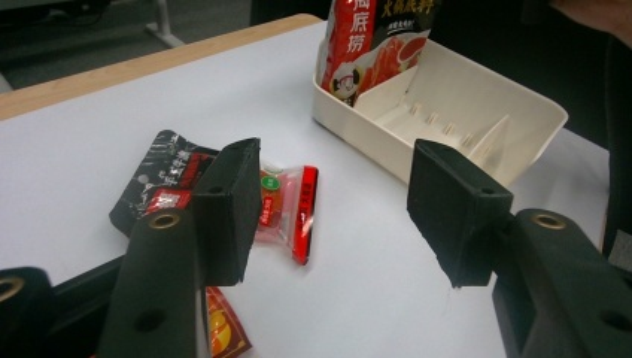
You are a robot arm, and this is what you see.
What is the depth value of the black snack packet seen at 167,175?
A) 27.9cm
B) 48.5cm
A
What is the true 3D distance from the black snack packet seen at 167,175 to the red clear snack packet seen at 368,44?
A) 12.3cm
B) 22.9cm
B
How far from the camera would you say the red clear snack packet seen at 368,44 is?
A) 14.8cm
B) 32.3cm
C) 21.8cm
B
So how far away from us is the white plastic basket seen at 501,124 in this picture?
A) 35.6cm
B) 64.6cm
A
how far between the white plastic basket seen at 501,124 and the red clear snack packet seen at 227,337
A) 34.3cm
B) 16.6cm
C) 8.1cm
A
